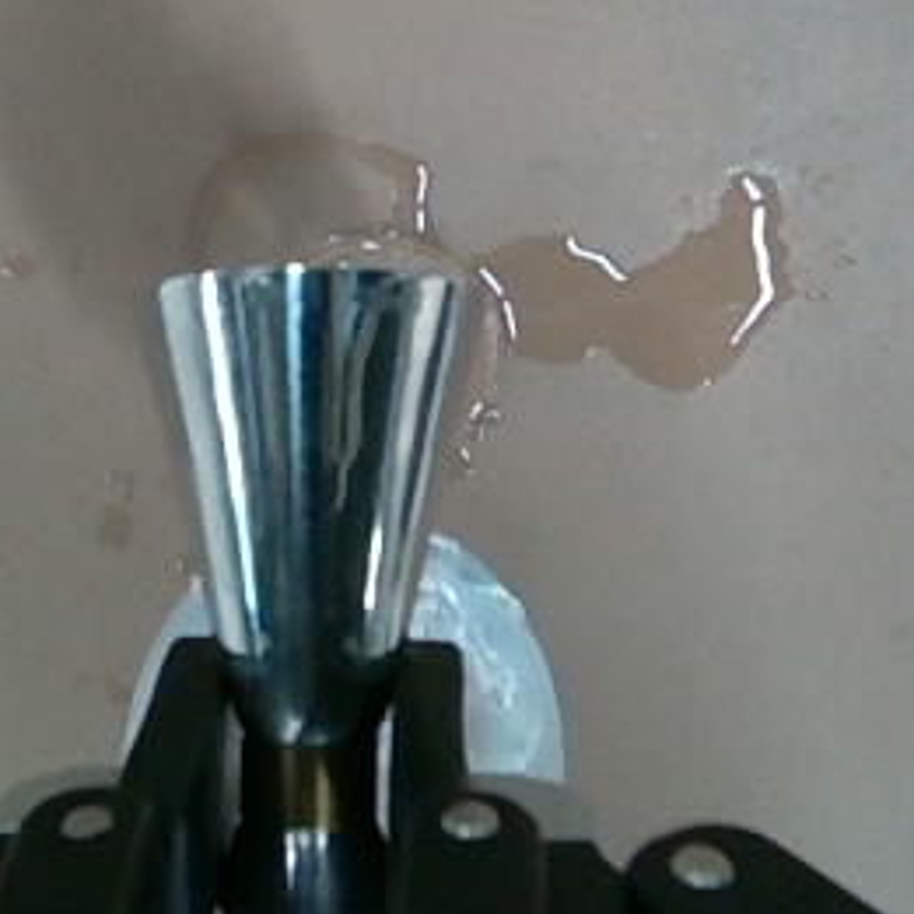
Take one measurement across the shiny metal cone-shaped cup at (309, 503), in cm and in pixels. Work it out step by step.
Physical size ≈ 5.2 cm
Edge pixels: (309, 267), (309, 744)
Size in pixels = 744 − 267 = 477 px
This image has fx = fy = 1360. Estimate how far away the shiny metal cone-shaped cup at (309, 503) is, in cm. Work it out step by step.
Depth = focal length × physical size / size in pixels = 1360 × 5.2 / 477 = 14.8 cm
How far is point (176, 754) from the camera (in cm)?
13.3
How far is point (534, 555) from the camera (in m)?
0.395
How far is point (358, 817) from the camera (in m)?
0.145
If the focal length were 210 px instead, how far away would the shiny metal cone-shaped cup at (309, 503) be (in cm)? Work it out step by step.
Depth = focal length × physical size / size in pixels = 210 × 5.2 / 477 = 2.3 cm
